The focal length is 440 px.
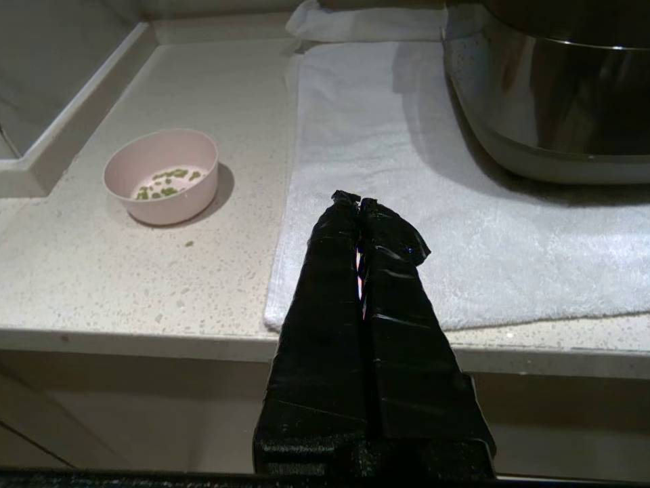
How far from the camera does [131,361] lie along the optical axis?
17.25 inches

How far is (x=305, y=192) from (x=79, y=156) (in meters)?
0.314

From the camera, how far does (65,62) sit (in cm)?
56.5

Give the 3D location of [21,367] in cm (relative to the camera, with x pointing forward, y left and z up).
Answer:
(47.8, 34.0, -13.8)

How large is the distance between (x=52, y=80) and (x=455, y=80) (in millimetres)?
486

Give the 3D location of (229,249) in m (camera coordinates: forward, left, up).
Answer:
(0.426, 0.093, -0.006)

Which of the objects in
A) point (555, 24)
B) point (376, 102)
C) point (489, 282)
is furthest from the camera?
point (376, 102)

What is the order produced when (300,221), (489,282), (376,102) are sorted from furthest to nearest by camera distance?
(376,102), (300,221), (489,282)

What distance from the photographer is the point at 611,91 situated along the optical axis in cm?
32.1

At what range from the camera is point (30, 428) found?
52.5 cm

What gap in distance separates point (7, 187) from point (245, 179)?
27.7 cm

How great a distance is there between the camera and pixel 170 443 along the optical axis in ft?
2.058

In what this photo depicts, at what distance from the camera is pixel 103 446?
656 millimetres

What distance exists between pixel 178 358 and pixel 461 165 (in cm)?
35.0

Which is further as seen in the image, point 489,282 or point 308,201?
point 308,201

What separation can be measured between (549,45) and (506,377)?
0.877ft

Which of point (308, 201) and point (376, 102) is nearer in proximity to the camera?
point (308, 201)

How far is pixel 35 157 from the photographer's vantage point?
49.3cm

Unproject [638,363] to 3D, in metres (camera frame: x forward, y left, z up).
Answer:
(0.338, -0.238, -0.091)

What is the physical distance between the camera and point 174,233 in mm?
448

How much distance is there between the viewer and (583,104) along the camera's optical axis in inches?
13.08

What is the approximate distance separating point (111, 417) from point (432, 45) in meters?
0.687

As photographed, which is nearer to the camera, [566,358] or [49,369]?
[566,358]
